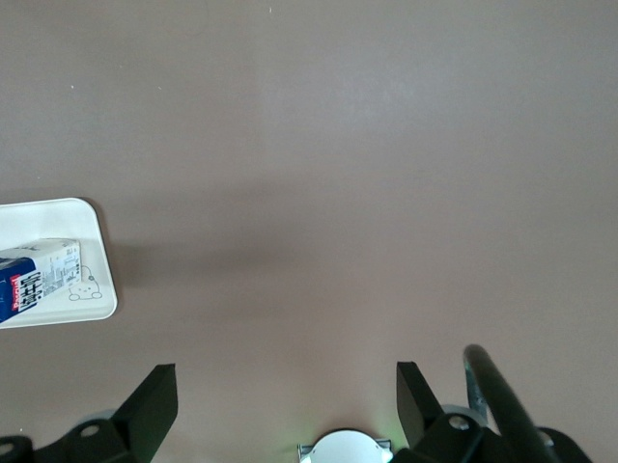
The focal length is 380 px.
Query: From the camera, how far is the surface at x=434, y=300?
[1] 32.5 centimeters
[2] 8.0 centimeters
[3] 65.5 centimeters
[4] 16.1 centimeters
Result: 3
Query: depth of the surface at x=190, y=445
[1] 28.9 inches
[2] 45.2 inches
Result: 1
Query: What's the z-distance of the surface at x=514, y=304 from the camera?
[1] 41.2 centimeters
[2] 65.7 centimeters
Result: 2
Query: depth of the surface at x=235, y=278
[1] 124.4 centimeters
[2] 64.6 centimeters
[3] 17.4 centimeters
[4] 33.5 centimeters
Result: 2
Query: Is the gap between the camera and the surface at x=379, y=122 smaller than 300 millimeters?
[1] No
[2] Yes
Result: 1
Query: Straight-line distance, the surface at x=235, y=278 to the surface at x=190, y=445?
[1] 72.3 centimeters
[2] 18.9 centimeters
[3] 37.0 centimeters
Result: 3
